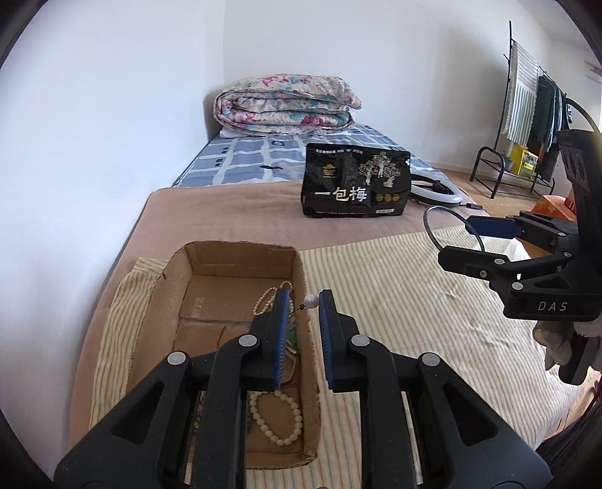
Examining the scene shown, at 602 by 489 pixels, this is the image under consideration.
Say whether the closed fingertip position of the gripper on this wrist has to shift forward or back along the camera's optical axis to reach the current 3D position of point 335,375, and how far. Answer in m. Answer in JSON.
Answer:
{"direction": "back", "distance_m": 0.069}

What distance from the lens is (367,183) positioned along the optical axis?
466 millimetres

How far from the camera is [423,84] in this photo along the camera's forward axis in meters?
1.369

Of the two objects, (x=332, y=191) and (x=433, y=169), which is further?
(x=433, y=169)

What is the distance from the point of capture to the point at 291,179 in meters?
0.645

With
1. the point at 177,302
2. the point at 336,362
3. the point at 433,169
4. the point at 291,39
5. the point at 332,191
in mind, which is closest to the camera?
the point at 336,362

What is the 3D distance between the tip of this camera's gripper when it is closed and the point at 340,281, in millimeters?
226

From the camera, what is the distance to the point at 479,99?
4.613ft

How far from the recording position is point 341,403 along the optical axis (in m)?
0.204

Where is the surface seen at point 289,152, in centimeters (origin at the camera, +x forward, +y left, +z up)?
(85.3, 4.7, 32.8)

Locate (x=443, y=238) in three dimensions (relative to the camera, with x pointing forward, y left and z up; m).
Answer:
(0.442, -0.309, -0.002)

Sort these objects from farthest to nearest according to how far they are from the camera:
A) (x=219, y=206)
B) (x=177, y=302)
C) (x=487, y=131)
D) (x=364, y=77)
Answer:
(x=487, y=131), (x=364, y=77), (x=219, y=206), (x=177, y=302)

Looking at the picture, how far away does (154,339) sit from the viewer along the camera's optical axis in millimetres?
203

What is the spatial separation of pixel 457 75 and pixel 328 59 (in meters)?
1.182

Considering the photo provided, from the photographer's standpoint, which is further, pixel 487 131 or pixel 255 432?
pixel 487 131

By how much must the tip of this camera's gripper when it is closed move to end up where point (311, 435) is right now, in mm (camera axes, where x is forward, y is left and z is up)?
(16, -8, -138)

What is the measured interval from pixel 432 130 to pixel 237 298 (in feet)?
6.762

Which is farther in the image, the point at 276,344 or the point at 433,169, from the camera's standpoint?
the point at 433,169

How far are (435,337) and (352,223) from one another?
10.99 inches

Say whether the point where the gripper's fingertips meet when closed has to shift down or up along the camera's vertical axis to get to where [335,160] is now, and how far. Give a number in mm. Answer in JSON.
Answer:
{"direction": "up", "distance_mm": 187}

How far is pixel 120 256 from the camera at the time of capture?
1.178 ft

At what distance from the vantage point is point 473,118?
153.5 cm

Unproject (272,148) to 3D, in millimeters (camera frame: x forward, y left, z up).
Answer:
(890, 121, 360)

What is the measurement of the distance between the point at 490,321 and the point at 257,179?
2.132ft

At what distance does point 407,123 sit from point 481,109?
0.936 meters

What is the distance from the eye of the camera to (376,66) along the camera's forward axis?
1.284 m

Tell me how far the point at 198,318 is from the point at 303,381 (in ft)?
0.512
